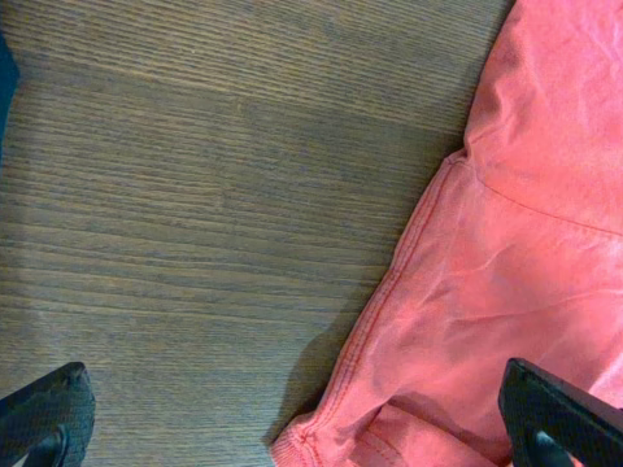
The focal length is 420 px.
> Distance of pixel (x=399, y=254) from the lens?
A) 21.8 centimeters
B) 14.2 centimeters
A)
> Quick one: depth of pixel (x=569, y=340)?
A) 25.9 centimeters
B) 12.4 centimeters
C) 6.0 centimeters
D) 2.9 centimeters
A)
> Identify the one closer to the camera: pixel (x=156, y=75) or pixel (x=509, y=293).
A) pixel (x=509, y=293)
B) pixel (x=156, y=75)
B)
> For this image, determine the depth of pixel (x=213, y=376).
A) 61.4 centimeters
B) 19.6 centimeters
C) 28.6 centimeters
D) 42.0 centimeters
B)
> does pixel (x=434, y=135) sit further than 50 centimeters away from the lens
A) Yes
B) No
B)
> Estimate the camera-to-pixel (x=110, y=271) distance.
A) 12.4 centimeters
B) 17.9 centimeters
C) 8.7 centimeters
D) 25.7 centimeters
B)
